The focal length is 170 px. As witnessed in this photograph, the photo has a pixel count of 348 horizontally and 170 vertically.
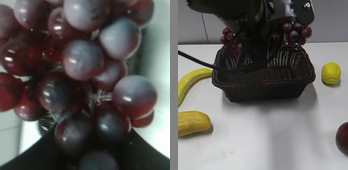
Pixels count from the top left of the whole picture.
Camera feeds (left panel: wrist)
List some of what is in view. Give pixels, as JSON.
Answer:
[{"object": "grape", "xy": [80, 67]}]

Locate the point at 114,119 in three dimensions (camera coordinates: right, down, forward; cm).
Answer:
(1.4, 1.7, 8.5)

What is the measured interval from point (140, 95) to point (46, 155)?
0.048m

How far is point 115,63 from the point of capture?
0.276 feet

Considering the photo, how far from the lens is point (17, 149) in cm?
98.3

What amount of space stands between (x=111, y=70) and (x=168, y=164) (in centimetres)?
4.5

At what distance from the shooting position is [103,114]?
87 millimetres

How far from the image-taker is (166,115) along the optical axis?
31.9 centimetres

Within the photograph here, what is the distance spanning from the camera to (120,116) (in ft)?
0.284

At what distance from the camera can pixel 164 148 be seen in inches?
12.73

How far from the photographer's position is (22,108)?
0.303ft

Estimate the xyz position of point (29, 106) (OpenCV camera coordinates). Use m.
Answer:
(-0.029, 0.011, 0.092)

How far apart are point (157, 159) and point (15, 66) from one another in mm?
76

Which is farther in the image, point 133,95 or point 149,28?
point 149,28

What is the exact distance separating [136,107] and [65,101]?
3.4 cm

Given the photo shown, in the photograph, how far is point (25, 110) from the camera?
0.304 feet

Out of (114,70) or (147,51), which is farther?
(147,51)

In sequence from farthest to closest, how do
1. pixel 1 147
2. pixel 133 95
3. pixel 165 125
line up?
pixel 1 147 > pixel 165 125 > pixel 133 95
